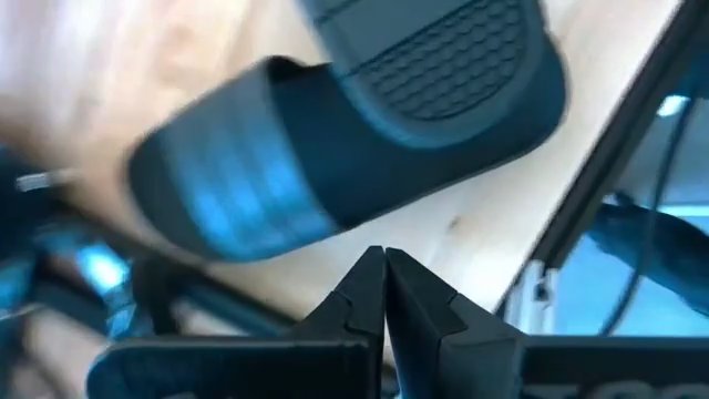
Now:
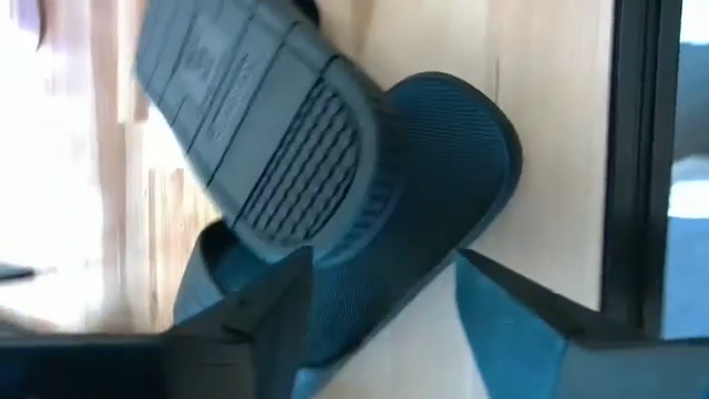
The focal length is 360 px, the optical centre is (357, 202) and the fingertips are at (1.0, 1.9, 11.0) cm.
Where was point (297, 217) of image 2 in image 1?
[430, 97]
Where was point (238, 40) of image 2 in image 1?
out of view
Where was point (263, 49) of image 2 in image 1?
out of view
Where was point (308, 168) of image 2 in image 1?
[461, 59]
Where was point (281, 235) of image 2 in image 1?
[405, 106]
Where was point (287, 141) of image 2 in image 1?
[444, 24]
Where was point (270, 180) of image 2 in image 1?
[410, 52]
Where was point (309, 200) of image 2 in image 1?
[450, 87]
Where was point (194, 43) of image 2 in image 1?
out of view
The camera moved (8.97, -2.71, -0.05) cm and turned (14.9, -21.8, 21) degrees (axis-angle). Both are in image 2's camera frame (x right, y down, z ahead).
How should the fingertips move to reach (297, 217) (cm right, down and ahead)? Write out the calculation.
Match in image 1: (430, 97)
Lens distortion: small
With the camera's turn undone = (430, 97) rotated by (-14.9, 21.8, -21) degrees = (549, 138)
Disparity in x = 549 − 297 = 252 px
Pixels from centre = 549 − 357 = 192 px
Depth = (focal length × move right − pixels from centre × move ahead) ÷ disparity = (360 × 8.97 − 192 × (-0.05)) ÷ 252 = (3229.2 − (-9.6)) ÷ 252 = 3238.8 ÷ 252 = 12.9 cm
Right of the camera = (x − centre x) × depth ÷ focal length = (297 − 357) × 12.9 ÷ 360 = -2.1 cm
Down from the camera = (y − centre y) × depth ÷ focal length = (217 − 202) × 12.9 ÷ 360 = 0.5 cm
From the fingertips = (right, down, depth) − fingertips = (-2.1, 0.5, 12.9) − (1.0, 1.9, 11.0) = (-3.1, -1.4, 1.9) cm
Between the fingers? no
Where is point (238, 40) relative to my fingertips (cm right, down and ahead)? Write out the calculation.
Match in image 1: out of view, so can't triangulate
Estimated depth ≈ 14.6 cm
Right of the camera = (x − centre x) × depth ÷ focal length = (238 − 357) × 14.6 ÷ 360 = -4.8 cm
Down from the camera = (y − centre y) × depth ÷ focal length = (40 − 202) × 14.6 ÷ 360 = -6.6 cm
From the fingertips = (right, down, depth) − fingertips = (-4.8, -6.6, 14.6) − (1.0, 1.9, 11.0) = (-5.8, -8.5, 3.6) cm
Between the fingers? no
